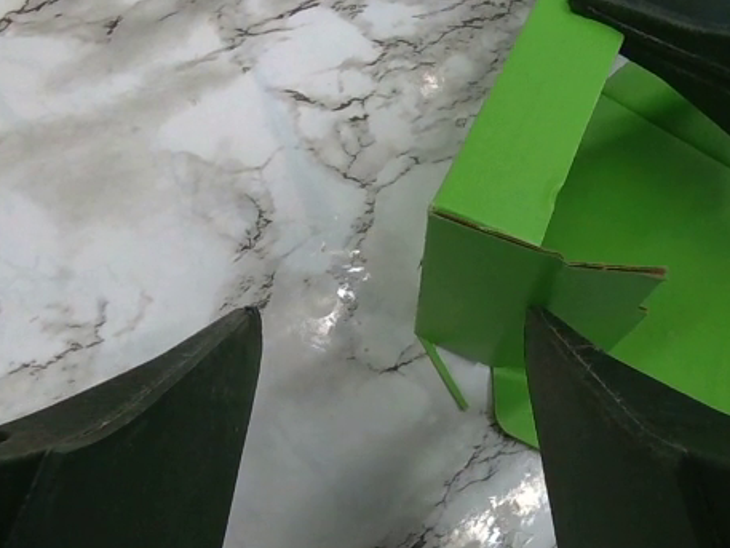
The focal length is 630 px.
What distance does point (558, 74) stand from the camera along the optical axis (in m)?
0.138

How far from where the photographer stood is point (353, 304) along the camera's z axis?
195mm

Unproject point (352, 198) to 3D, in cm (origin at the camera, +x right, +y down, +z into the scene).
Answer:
(-0.4, -2.5, 20.5)

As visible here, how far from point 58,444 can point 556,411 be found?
8.5 centimetres

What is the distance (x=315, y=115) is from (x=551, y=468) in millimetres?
138

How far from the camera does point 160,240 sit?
19.0cm

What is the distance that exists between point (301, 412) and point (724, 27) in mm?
147

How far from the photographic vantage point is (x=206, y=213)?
195 mm

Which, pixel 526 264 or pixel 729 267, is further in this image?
pixel 729 267

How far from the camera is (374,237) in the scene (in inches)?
7.96

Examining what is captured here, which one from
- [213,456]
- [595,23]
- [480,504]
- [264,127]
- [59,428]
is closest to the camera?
[59,428]

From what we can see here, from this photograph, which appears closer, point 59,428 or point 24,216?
point 59,428

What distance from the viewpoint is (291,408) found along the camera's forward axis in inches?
7.19

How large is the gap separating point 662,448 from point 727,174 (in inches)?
8.20

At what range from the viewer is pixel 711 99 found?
15.1 cm

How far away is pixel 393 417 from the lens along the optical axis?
187mm

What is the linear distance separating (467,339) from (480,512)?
0.167 feet

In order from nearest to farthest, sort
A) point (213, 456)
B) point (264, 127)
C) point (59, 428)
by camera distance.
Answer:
point (59, 428) → point (213, 456) → point (264, 127)

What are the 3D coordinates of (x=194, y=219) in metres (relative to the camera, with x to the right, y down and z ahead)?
(-0.051, -0.017, 0.193)

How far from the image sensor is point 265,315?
0.620 ft

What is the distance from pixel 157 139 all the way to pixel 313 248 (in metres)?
0.059

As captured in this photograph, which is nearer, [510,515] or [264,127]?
[510,515]

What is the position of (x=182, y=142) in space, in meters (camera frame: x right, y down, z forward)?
(-0.057, -0.041, 0.200)
